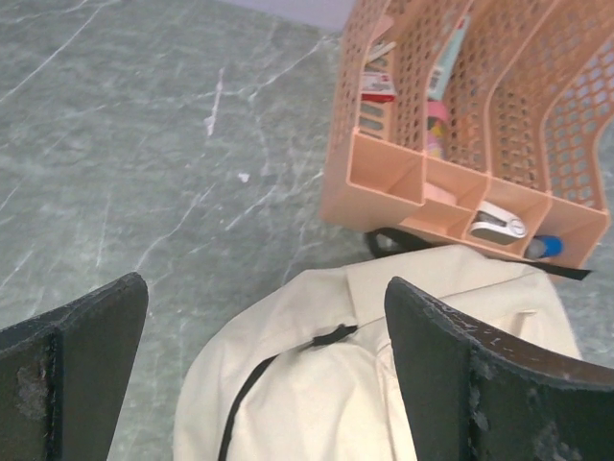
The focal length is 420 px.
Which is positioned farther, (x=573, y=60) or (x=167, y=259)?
(x=573, y=60)

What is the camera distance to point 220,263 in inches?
16.67

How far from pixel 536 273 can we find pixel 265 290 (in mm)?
267

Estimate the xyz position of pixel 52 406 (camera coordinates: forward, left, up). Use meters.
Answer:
(0.084, 0.054, -0.038)

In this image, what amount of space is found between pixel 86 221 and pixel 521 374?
41.5 centimetres

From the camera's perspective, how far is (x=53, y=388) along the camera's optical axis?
8.5cm

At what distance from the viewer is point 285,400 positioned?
0.32 metres

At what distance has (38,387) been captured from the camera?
79mm

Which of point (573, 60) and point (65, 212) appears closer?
point (65, 212)

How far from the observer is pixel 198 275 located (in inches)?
16.20

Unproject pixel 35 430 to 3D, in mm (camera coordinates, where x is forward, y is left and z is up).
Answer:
(78, 54, -40)

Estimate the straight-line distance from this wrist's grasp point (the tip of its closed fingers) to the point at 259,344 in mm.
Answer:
166

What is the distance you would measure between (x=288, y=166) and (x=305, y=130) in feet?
0.20

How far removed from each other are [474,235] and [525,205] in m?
0.07

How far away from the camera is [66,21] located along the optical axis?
0.47 m

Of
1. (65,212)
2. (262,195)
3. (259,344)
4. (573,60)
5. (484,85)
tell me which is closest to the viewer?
(259,344)

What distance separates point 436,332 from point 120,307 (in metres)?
0.09

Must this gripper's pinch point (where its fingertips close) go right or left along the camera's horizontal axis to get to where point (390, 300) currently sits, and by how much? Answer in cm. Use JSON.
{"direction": "right", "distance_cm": 4.3}

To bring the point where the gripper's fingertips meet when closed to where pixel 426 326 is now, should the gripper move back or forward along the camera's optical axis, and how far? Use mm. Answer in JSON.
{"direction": "back", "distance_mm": 41}

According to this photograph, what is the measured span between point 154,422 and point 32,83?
37.7 cm

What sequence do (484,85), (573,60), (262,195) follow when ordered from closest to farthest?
(262,195) < (484,85) < (573,60)

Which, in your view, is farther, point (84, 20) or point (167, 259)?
point (84, 20)

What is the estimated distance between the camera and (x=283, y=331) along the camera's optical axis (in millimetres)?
319

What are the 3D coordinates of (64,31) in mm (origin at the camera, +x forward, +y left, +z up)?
(469, 286, 235)

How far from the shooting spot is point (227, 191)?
45.7 centimetres

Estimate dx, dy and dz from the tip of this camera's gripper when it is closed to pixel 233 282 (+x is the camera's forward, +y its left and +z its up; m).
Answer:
(0.272, 0.060, -0.035)

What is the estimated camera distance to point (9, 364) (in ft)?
0.23
